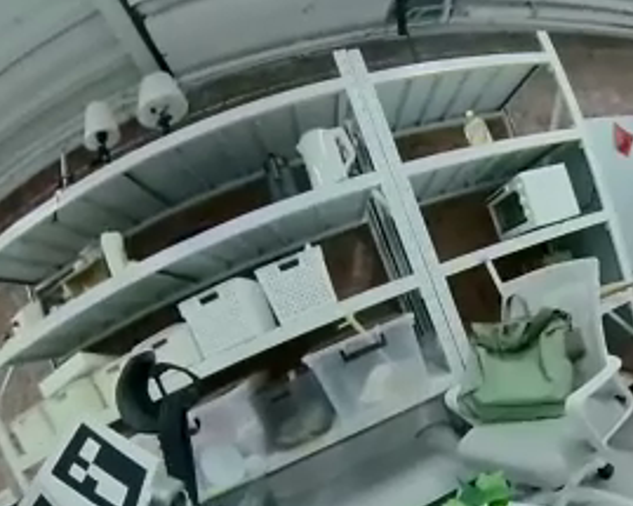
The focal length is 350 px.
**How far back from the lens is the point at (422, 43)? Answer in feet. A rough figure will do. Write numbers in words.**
seven feet

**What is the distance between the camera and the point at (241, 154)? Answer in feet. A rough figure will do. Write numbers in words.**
six feet

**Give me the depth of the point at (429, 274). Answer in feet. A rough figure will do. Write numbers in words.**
four feet

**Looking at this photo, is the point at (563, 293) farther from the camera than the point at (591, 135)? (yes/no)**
no

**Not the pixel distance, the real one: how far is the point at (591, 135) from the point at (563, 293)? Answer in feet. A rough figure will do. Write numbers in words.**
three feet

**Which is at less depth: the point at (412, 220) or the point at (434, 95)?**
the point at (412, 220)

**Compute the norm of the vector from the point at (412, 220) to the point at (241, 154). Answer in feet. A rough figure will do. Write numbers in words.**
three feet

